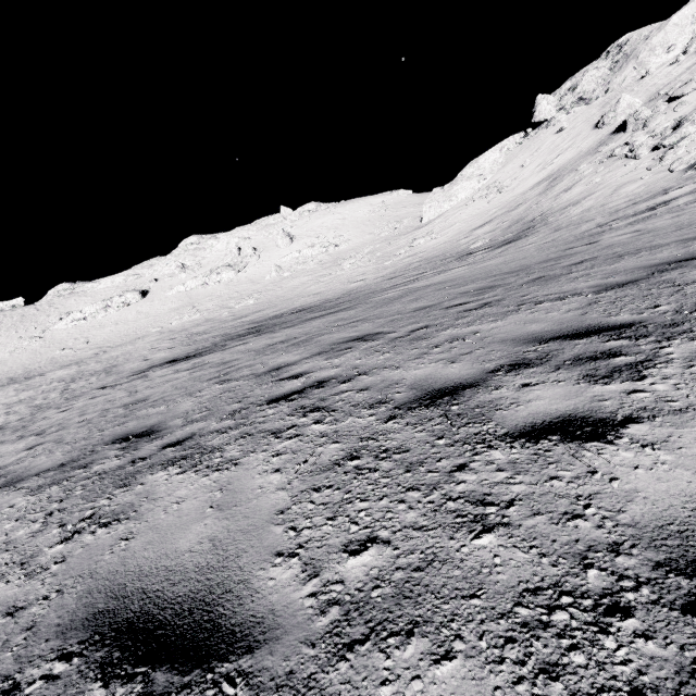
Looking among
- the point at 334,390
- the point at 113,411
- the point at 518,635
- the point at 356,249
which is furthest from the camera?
the point at 356,249

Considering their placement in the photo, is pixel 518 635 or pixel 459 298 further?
pixel 459 298

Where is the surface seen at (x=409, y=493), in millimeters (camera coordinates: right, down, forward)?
(351, 829, 1986)

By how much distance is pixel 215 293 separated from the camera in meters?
49.4

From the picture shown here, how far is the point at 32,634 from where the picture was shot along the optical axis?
5.81 feet

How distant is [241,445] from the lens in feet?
11.0

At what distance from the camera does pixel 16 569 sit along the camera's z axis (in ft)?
7.89

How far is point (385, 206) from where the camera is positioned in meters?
57.6

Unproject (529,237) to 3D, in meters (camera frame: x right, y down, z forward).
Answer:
(10.30, -6.28, 19.80)

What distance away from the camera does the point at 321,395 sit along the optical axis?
414 centimetres

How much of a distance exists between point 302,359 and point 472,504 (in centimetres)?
524

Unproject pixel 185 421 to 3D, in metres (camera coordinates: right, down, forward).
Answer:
(-2.32, 1.05, 4.96)

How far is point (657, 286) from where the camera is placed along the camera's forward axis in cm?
459

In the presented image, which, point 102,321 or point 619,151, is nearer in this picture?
point 619,151

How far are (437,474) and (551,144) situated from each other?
150 ft

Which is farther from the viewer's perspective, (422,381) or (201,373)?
(201,373)

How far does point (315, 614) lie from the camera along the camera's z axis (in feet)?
4.67

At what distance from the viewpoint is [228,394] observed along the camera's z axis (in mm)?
5824

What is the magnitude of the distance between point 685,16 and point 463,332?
155ft

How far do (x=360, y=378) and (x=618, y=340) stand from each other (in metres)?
2.61

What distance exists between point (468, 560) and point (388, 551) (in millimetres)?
360

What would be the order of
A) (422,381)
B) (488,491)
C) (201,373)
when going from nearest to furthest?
(488,491) < (422,381) < (201,373)

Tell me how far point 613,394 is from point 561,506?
1.19m
